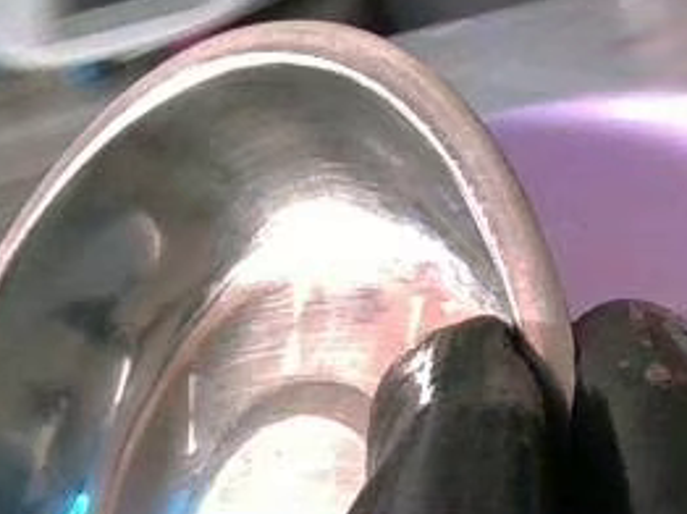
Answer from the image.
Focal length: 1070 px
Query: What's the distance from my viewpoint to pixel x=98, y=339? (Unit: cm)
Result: 19.0 cm
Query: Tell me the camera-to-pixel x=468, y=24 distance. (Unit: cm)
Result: 67.8 cm
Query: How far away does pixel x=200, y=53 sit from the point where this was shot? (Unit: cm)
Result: 15.3 cm
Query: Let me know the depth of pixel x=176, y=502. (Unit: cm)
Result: 18.3 cm
